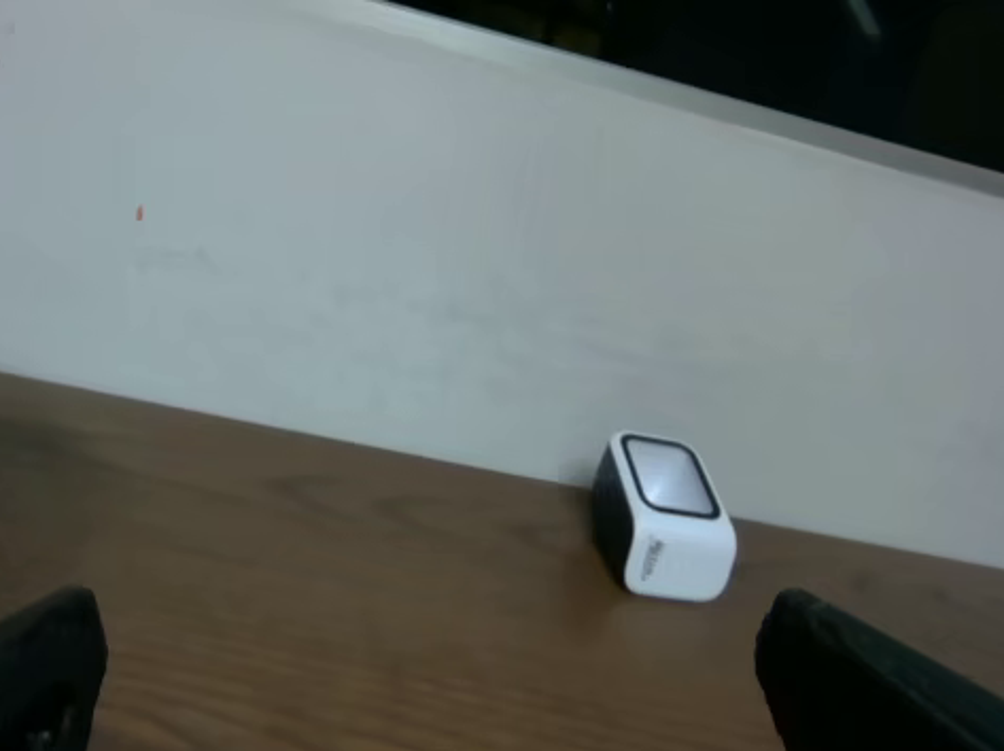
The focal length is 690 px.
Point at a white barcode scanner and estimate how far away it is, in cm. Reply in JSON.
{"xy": [661, 520], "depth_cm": 51.5}
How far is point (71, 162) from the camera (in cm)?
55.9
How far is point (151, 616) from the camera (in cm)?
39.1
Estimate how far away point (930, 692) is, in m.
0.064
